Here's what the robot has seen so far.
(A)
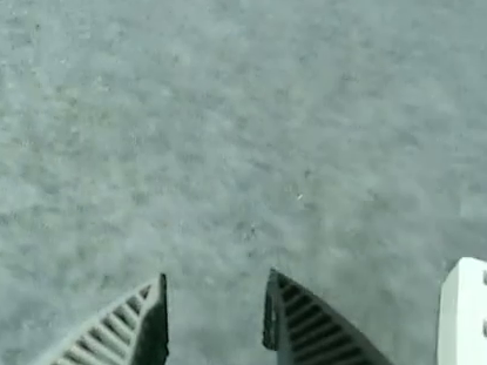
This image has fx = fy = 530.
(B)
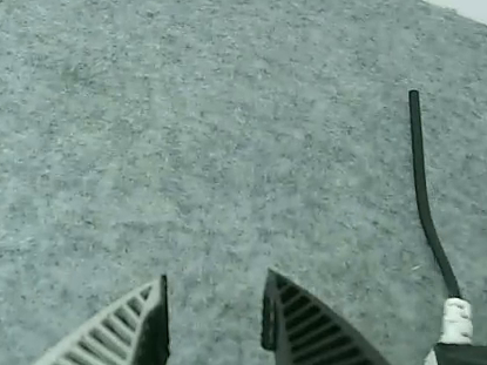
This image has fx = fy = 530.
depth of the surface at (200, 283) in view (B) 7.9 inches
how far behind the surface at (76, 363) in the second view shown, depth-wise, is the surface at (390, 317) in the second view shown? 4.8 inches
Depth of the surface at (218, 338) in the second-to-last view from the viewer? 6.0 inches
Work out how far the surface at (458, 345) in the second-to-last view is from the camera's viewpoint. 5.9 inches
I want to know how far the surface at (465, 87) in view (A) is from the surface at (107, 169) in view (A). 5.5 inches
